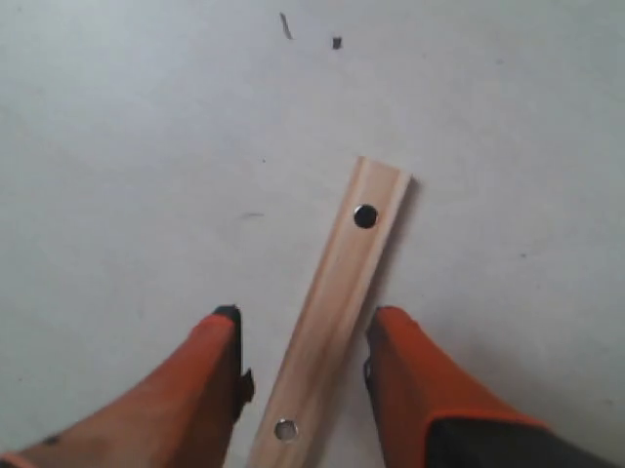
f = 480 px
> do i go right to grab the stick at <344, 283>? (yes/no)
yes
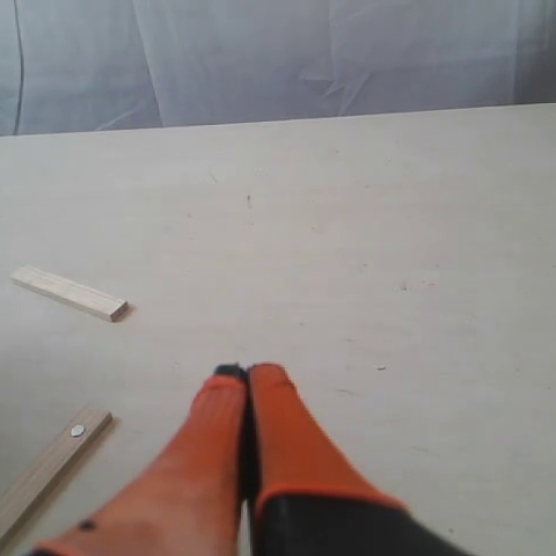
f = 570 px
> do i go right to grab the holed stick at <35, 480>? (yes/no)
no
